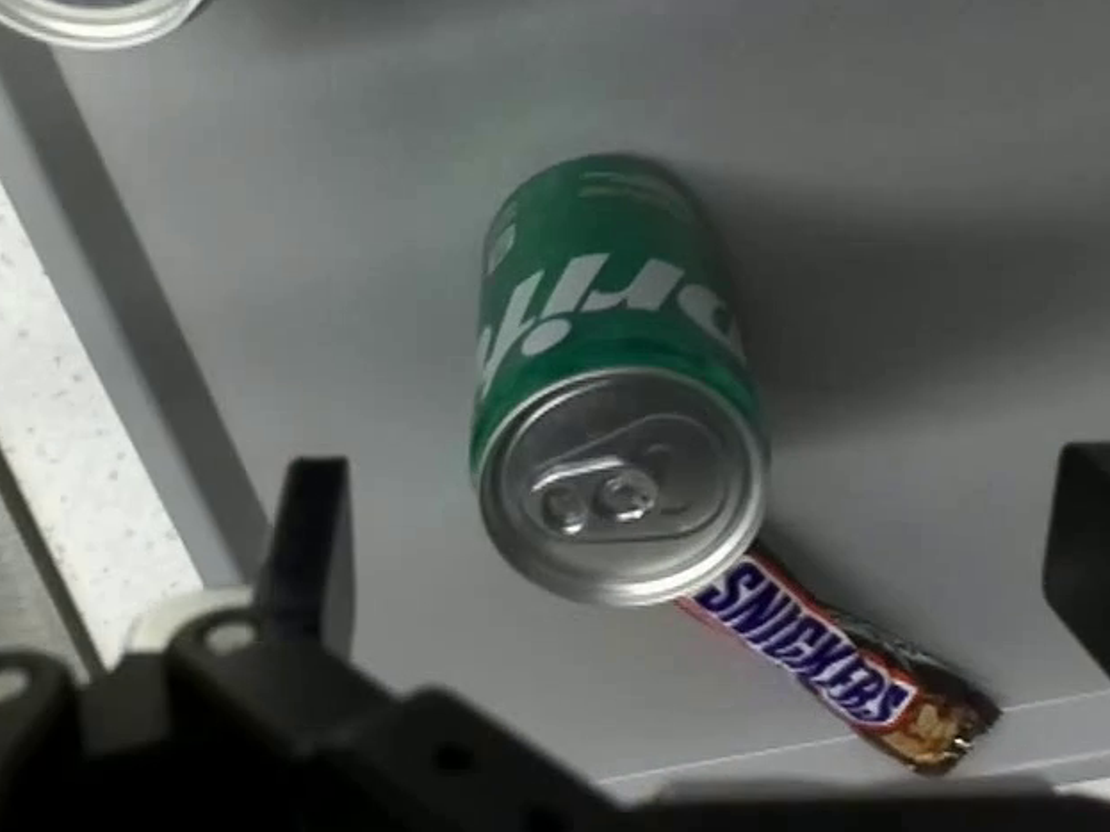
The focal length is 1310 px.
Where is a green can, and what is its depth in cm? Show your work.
Position in the image: (615, 435)
Edge pixels: (478, 380), (750, 380)
Apparent size = 750 - 478 = 272 px
Actual size: about 5.0 cm
Distance from the camera = focal length * actual size / apparent size = 1310 * 5.0 / 272 = 24.1 cm
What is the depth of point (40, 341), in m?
0.352
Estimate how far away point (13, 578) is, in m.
0.391
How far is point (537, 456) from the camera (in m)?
0.234
